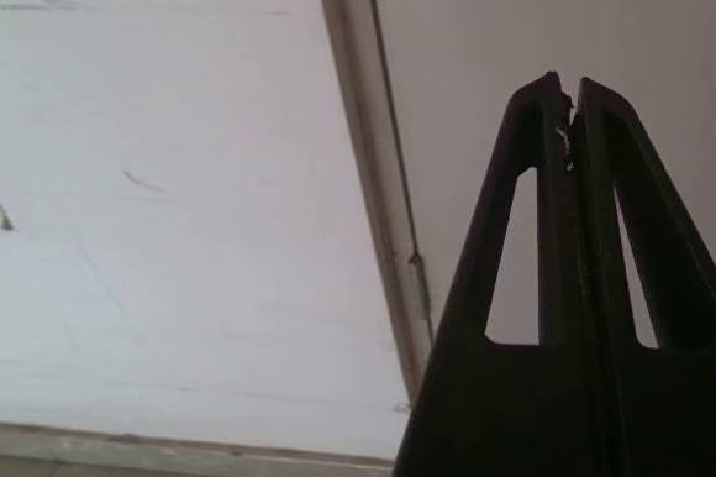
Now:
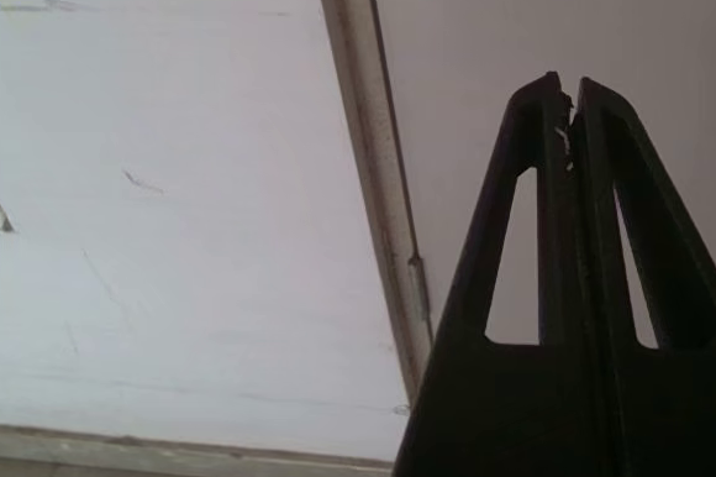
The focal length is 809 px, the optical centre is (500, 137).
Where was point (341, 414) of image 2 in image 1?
[341, 412]
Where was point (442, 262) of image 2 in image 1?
[442, 261]
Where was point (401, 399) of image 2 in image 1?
[402, 398]
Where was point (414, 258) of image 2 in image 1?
[414, 257]
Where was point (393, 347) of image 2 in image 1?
[393, 346]
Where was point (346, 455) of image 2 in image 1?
[347, 453]
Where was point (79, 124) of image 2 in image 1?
[79, 122]
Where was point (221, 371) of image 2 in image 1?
[221, 369]
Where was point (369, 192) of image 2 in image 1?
[369, 190]
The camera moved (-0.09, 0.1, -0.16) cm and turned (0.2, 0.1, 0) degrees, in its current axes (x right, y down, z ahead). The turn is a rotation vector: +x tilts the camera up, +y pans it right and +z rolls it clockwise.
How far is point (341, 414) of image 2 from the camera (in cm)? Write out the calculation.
Match in image 1: (341, 412)
Lens distortion: small
Corrected for the turn = (341, 412) rotated by (-0.2, -0.1, 0) degrees = (339, 415)
Shift in x = 339 - 341 = -2 px, too small to triangulate
Depth ≈ 105.3 cm
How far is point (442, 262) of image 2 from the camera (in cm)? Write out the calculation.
Match in image 1: (442, 261)
Lens distortion: small
Corrected for the turn = (442, 261) rotated by (-0.2, -0.1, 0) degrees = (441, 264)
Shift in y = 264 - 262 = 2 px, too small to triangulate
Depth ≈ 85.8 cm
